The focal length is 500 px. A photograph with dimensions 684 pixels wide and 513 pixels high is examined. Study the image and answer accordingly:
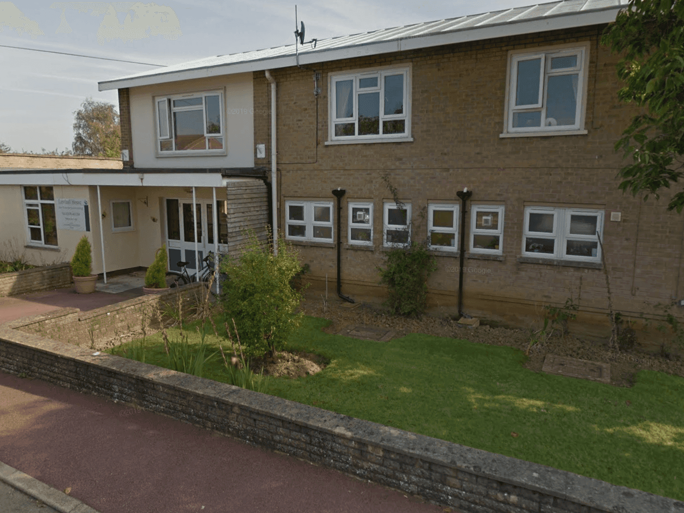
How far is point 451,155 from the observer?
1070 cm

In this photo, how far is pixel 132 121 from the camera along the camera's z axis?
15.4 metres

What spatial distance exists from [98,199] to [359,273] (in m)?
7.83

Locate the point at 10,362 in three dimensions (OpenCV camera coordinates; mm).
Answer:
(-5174, 1656, 7640)

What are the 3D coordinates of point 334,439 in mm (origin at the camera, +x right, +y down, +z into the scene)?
(-80, 1805, 4921)

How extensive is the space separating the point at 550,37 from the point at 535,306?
5243 mm

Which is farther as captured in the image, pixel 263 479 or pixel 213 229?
pixel 213 229

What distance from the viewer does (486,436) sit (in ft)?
19.3

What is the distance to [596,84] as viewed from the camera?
30.4 ft

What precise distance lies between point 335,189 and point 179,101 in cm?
588

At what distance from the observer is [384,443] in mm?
4633

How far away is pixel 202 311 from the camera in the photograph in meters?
10.8

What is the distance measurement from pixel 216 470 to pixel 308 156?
8759 mm

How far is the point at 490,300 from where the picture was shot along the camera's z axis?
10.7m

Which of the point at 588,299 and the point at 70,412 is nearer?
the point at 70,412

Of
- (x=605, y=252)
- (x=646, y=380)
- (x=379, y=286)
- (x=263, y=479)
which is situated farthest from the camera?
(x=379, y=286)

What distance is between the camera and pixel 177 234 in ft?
49.9

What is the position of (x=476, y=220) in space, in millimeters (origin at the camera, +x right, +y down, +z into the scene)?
(2864, -770, 10709)

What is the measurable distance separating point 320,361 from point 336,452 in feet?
11.4

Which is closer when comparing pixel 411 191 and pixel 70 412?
pixel 70 412

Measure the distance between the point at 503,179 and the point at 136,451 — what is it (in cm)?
826

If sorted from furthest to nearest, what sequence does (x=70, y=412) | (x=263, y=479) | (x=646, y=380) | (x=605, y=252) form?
(x=605, y=252)
(x=646, y=380)
(x=70, y=412)
(x=263, y=479)

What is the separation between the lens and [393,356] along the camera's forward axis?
873 centimetres
